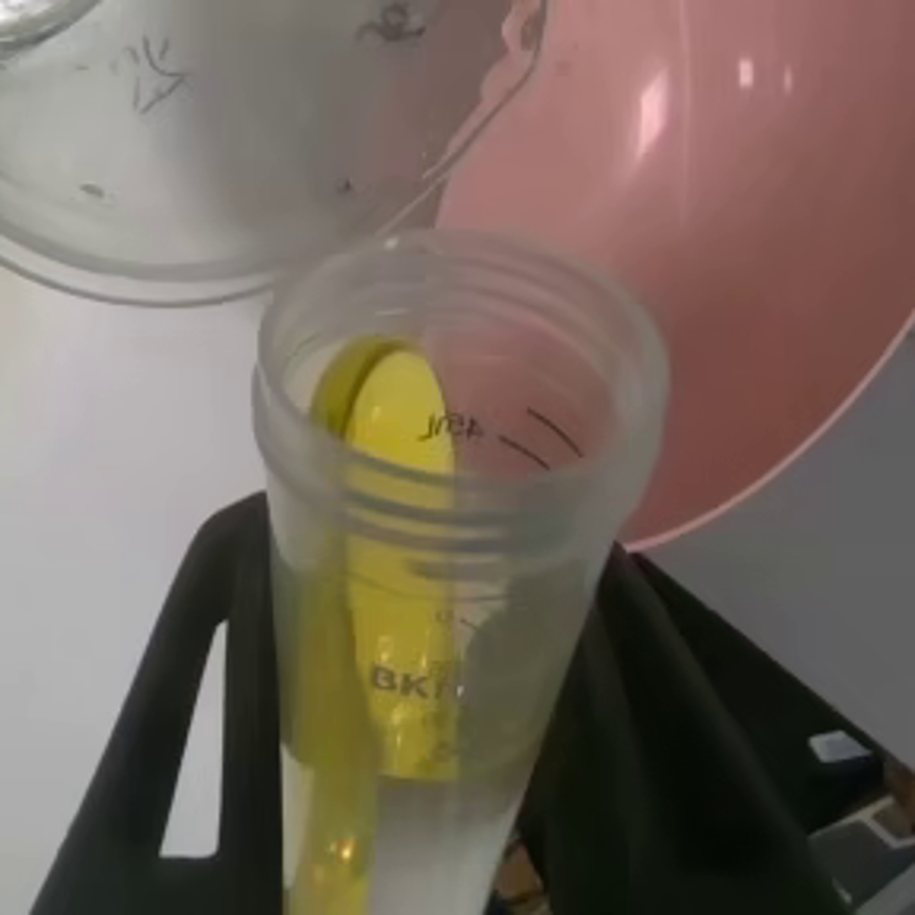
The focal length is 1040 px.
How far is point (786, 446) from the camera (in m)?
0.257
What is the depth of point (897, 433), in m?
0.432
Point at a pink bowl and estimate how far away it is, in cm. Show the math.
Location: (745, 144)
Edges: (529, 93), (911, 320)
Size in the image = √((911 − 529)² + (320 − 93)²) = 444 px
Physical size ≈ 10.8 cm
Depth = focal length × physical size ÷ size in the image = 1040 × 10.8 ÷ 444 = 25.3 cm
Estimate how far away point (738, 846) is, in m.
0.081
